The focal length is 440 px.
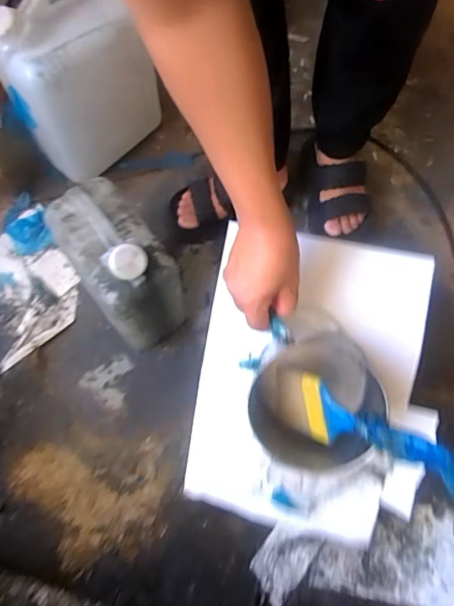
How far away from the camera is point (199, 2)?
0.888 feet

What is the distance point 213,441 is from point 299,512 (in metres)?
0.133

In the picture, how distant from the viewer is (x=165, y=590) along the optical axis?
0.648 m

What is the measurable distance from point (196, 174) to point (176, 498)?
594 mm

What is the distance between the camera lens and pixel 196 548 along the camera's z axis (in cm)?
66.9

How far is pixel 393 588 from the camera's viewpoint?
0.663 meters

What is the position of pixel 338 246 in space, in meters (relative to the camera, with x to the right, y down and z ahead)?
(0.139, -0.074, 0.551)

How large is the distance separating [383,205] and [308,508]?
573 mm

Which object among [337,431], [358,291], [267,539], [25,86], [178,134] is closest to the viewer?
[337,431]

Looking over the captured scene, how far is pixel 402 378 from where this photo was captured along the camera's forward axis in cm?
53.1

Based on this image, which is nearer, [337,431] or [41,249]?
[337,431]

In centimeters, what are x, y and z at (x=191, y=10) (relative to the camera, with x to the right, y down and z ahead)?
(-2.4, -19.5, 27.3)

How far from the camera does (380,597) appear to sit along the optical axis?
2.164 feet

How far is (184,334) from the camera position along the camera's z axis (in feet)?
2.564

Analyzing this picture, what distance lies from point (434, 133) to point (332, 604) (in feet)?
3.027

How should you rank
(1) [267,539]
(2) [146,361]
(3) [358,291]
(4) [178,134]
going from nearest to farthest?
1. (3) [358,291]
2. (1) [267,539]
3. (2) [146,361]
4. (4) [178,134]

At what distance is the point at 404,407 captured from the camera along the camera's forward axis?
531 mm

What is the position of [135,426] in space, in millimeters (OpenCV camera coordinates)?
(-149, 193, 730)

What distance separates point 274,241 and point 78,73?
0.455m

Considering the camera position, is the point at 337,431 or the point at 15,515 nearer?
the point at 337,431

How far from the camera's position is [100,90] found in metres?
0.697

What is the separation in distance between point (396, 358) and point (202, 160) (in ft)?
1.876

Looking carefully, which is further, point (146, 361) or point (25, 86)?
point (146, 361)
